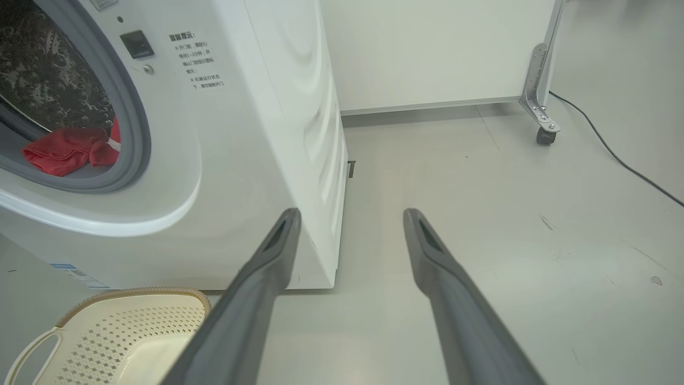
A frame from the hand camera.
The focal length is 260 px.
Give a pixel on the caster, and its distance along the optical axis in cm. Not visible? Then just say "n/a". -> (546, 137), 74.8 cm
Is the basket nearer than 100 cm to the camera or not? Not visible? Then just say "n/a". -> Yes
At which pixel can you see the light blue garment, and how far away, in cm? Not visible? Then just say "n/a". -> n/a
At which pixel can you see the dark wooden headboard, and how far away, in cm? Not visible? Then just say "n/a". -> n/a
